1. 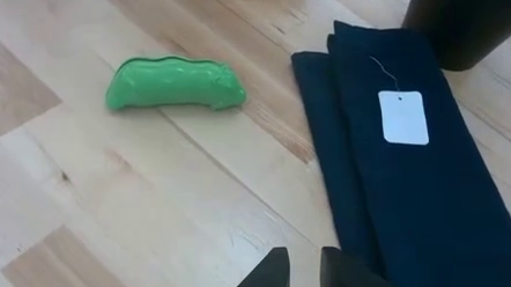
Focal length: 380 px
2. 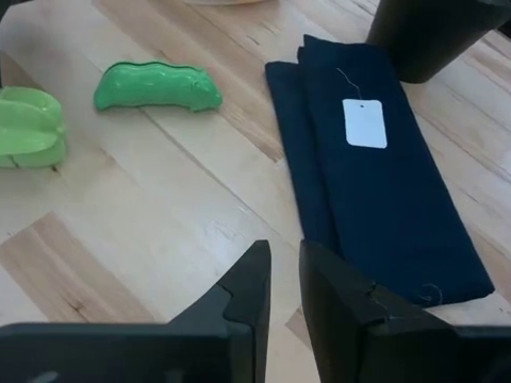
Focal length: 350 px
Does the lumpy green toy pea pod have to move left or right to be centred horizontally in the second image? Right.
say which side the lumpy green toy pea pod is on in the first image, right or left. Left.
